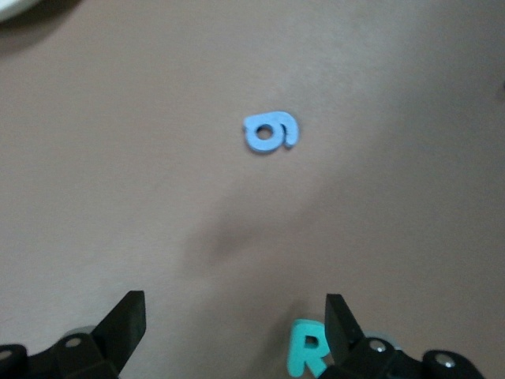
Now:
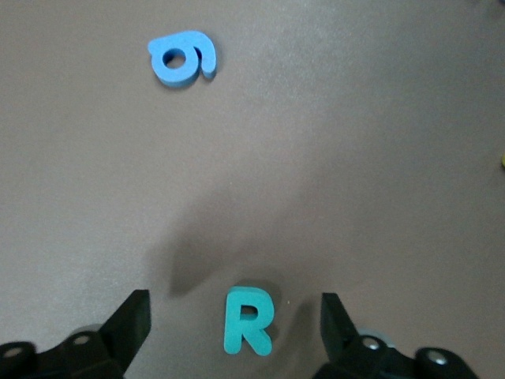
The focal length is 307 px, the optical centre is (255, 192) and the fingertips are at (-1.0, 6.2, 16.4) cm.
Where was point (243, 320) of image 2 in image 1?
[306, 349]
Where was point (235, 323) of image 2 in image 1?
[299, 350]
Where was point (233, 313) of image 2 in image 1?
[298, 342]
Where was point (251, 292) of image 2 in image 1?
[314, 325]
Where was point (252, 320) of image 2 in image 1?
[314, 349]
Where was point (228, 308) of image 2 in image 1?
[293, 337]
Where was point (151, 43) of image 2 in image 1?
[247, 119]
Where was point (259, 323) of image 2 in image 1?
[319, 352]
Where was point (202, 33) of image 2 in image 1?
[288, 113]
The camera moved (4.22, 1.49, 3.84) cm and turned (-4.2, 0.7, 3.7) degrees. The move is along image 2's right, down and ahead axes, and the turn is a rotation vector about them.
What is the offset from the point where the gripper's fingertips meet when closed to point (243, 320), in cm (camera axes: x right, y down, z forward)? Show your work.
Match in image 1: (306, 349)
Lens distortion: small
Corrected for the turn = (306, 349) rotated by (4.2, -0.7, -3.7) degrees = (309, 318)
Disparity in x = 309 - 243 = 66 px
Pixels from centre = 309 - 255 = 54 px
Depth = (focal length * move right - pixels from centre * move ahead) / disparity = (307 * 4.22 - 54 * 3.84) / 66 = (1295.54 - 207.36) / 66 = 1088.18 / 66 = 16.5 cm
Right of the camera = (x - centre x) * depth / focal length = (243 - 255) * 16.5 / 307 = -0.6 cm
Down from the camera = (y - centre y) * depth / focal length = (320 - 192) * 16.5 / 307 = 6.9 cm
From the fingertips = (right, down, depth) - fingertips = (-0.6, 6.9, 16.5) - (-1.0, 6.2, 16.4) = (0.4, 0.7, 0.1) cm
Is that point where the fingertips would close? yes
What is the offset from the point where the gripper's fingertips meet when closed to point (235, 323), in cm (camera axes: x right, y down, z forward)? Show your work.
Match in image 1: (299, 350)
Lens distortion: small
Corrected for the turn = (299, 350) rotated by (4.2, -0.7, -3.7) degrees = (303, 319)
Disparity in x = 303 - 235 = 68 px
Pixels from centre = 303 - 255 = 48 px
Depth = (focal length * move right - pixels from centre * move ahead) / disparity = (307 * 4.22 - 48 * 3.84) / 68 = (1295.54 - 184.32) / 68 = 1111.22 / 68 = 16.3 cm
Right of the camera = (x - centre x) * depth / focal length = (235 - 255) * 16.3 / 307 = -1.1 cm
Down from the camera = (y - centre y) * depth / focal length = (323 - 192) * 16.3 / 307 = 7.0 cm
From the fingertips = (right, down, depth) - fingertips = (-1.1, 7.0, 16.3) - (-1.0, 6.2, 16.4) = (-0.1, 0.8, -0.1) cm
Is that point where the fingertips would close? yes
